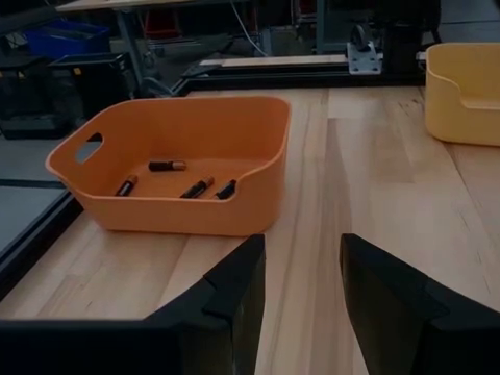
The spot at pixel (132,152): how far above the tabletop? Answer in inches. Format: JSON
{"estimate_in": 1.0}
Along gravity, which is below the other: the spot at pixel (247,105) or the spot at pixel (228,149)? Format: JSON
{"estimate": "spot at pixel (228,149)"}
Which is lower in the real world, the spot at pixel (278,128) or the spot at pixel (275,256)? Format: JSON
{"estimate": "spot at pixel (275,256)"}
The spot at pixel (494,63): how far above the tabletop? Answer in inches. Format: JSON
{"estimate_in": 2.1}
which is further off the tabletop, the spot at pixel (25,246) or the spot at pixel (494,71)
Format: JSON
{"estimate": "spot at pixel (494,71)"}
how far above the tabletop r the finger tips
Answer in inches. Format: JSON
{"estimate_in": 5.2}
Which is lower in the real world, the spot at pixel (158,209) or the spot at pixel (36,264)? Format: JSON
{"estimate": "spot at pixel (36,264)"}
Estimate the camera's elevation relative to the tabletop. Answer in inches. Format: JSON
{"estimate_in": 8.4}
